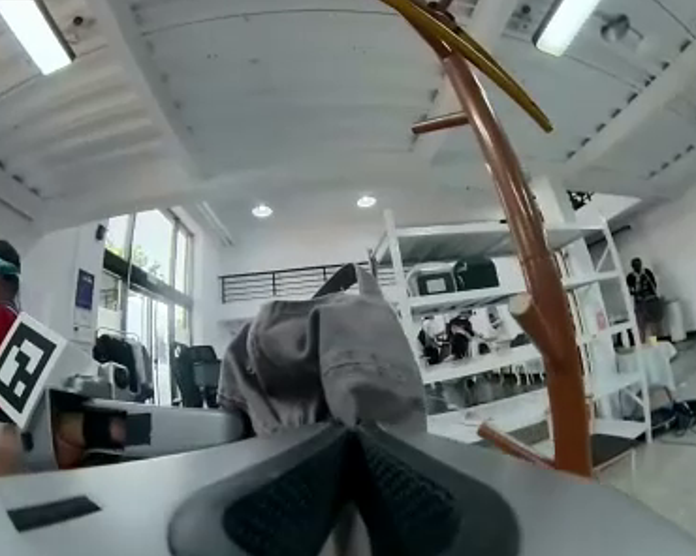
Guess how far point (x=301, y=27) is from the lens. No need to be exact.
The camera is 133 cm from point (x=301, y=27).
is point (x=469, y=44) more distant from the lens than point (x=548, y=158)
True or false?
false
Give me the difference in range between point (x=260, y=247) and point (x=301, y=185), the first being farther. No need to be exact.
595 cm farther.
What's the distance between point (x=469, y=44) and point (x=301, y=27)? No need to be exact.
Somewhere around 156 cm.
